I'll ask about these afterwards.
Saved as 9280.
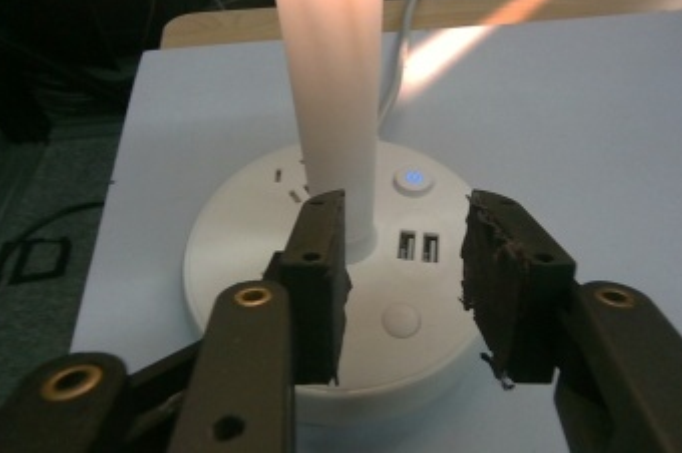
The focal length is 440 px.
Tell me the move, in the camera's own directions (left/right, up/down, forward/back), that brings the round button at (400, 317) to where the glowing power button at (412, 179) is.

8 mm to the right, 47 mm up, 37 mm forward

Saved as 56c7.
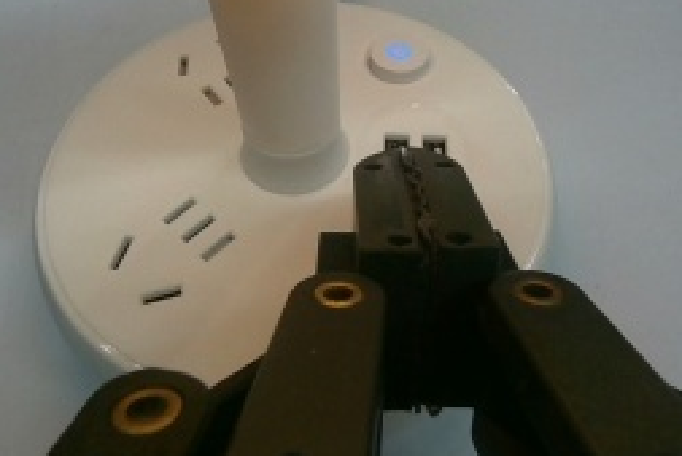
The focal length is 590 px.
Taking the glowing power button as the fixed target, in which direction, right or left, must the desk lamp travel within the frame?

Right

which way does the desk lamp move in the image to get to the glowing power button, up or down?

Up

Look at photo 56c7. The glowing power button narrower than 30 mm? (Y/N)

Y

